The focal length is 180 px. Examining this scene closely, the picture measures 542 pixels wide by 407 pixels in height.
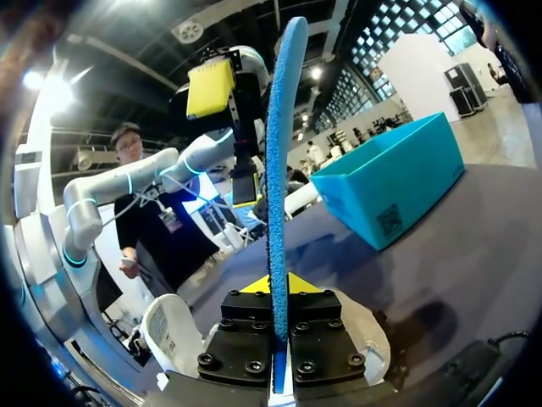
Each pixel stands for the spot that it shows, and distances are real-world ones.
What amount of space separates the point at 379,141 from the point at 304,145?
22.725 ft

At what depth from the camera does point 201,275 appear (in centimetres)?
80.6

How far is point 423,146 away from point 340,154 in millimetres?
2692

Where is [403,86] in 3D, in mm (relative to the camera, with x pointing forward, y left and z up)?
(3536, -3713, 3754)

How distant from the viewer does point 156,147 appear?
5.251 metres

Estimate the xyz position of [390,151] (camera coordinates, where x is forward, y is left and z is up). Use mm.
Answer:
(230, -168, 88)

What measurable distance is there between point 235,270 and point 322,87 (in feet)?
27.869

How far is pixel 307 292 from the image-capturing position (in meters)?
0.086

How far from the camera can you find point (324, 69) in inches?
233.46

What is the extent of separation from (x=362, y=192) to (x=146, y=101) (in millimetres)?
6198

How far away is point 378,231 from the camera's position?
0.254m

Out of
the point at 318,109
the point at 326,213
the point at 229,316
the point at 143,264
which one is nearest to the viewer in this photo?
the point at 229,316

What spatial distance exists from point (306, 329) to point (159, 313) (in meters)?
0.116

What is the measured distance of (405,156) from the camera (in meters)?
0.231

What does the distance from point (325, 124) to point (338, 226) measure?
7820 mm

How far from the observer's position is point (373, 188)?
0.790 ft

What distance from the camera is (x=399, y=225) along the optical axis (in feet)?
0.823

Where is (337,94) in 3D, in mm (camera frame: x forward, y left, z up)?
(6532, -2456, 5090)

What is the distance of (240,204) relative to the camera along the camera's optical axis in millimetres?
153

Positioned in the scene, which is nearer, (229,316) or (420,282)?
(229,316)

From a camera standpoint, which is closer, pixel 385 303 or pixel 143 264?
pixel 385 303

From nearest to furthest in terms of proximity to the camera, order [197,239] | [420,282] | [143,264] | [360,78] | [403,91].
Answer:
[420,282] < [197,239] < [143,264] < [403,91] < [360,78]

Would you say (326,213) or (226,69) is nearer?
(226,69)
